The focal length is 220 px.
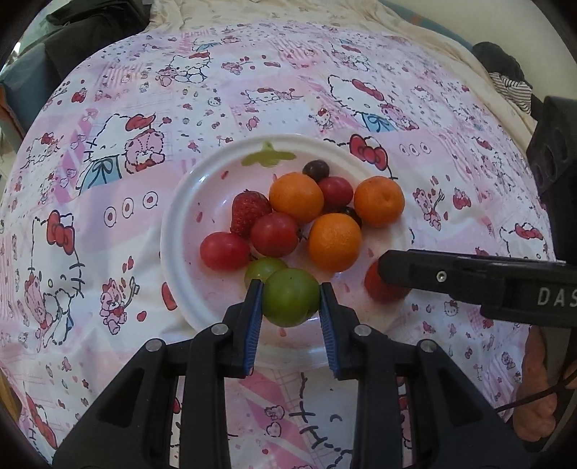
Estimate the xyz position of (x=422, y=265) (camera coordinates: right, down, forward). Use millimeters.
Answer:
(64, 16, 93)

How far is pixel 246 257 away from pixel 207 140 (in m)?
0.123

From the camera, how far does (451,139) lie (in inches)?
10.05

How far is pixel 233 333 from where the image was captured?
0.075 meters

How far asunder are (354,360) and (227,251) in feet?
0.357

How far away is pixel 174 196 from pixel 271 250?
0.279ft

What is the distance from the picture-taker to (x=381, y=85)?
0.298 meters

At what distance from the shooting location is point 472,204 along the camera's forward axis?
213mm

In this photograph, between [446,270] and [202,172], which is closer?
[446,270]

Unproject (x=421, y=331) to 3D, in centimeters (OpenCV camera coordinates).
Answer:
(11.6, 8.8, 15.7)

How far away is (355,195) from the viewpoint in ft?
0.566

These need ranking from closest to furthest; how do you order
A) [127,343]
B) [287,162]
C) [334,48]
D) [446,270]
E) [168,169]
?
[446,270] → [127,343] → [168,169] → [287,162] → [334,48]

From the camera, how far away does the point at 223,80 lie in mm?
253

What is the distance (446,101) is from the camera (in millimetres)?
344

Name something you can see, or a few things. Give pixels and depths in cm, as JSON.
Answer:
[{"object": "dark grape", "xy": [316, 170], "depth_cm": 19.6}, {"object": "cloth", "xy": [108, 180], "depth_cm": 15.0}, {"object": "loose green fruit", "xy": [265, 269], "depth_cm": 14.3}]

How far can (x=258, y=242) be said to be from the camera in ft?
0.491

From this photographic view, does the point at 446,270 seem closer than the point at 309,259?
Yes

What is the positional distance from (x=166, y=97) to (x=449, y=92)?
645 millimetres
